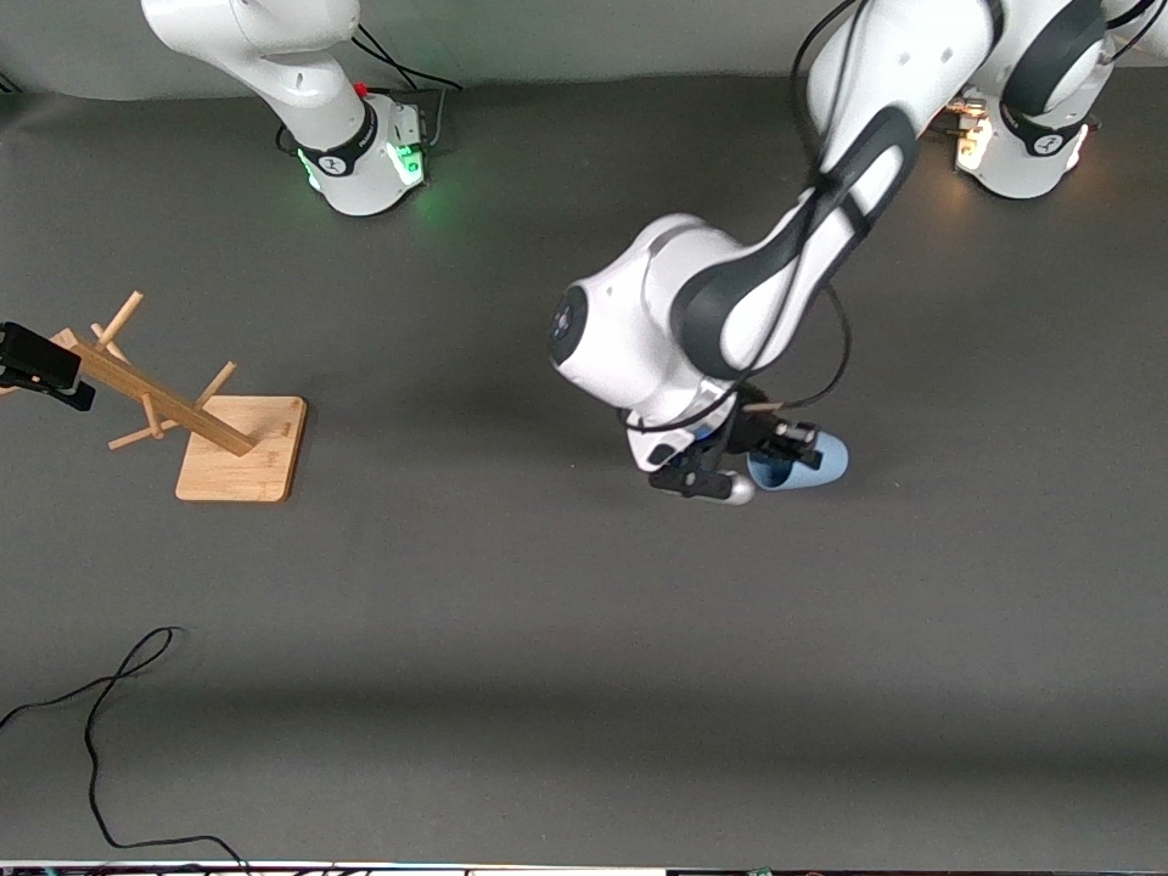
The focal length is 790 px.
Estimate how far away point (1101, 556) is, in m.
1.03
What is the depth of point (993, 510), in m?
1.06
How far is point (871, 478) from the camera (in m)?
1.08
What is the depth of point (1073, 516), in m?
1.05
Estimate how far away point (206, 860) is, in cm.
95.1
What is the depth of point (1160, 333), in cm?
113.7
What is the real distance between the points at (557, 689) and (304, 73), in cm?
87.0
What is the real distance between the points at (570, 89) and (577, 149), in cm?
13.4
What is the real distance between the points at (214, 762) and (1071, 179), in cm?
145.3
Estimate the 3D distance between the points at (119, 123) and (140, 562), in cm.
79.6
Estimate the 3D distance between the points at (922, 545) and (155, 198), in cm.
131.4
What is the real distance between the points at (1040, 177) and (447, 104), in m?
0.95
